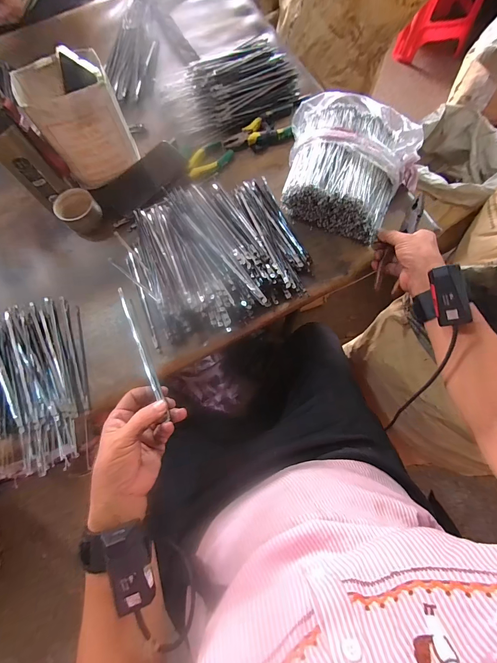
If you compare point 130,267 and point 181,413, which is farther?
point 130,267

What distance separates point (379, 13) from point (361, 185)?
27.88 inches

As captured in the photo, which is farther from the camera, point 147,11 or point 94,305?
point 147,11

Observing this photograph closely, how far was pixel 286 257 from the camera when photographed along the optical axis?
47.9cm

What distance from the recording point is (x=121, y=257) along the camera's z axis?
515 millimetres

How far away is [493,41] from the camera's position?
1129mm

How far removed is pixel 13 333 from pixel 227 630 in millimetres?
465

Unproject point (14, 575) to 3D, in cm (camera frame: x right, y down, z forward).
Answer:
(-71.7, 74.6, 98.2)

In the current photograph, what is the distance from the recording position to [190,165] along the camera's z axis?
55.2cm

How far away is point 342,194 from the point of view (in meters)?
0.44

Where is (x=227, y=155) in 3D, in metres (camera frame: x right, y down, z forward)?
(-0.039, -0.326, 0.553)

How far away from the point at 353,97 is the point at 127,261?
0.45 meters

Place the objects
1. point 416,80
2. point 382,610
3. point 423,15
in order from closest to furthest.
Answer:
point 382,610, point 423,15, point 416,80

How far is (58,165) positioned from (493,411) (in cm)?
67.9

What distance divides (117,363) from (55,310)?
0.13 metres

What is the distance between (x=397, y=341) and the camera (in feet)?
2.06

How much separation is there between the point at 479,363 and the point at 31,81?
0.72 metres

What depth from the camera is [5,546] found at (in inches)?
38.57

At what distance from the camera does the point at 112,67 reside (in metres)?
0.62

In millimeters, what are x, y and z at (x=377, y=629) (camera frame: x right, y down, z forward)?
(82, 188, 198)

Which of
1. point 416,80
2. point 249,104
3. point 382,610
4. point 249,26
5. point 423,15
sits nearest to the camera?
point 382,610

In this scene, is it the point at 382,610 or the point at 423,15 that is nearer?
the point at 382,610

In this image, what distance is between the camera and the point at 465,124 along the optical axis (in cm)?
86.5
